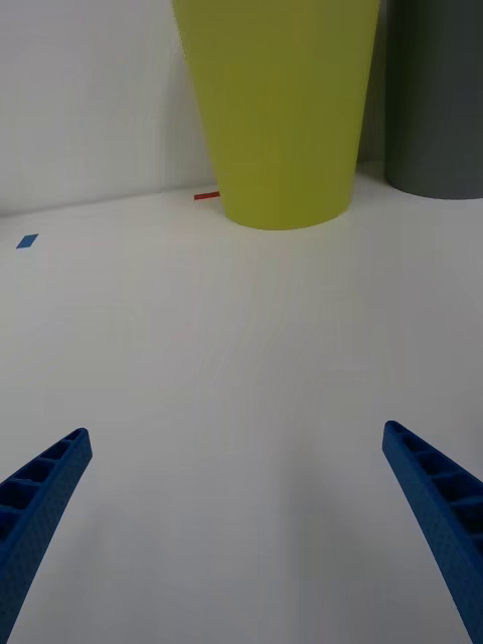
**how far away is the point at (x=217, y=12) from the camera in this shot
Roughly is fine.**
about 0.31 m

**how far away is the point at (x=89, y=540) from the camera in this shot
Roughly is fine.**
about 0.20 m

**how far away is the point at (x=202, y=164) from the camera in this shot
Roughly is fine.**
about 0.55 m

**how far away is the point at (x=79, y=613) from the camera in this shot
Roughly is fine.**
about 0.18 m

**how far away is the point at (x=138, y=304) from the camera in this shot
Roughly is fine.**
about 0.36 m

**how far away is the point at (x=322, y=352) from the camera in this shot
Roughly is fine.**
about 0.28 m

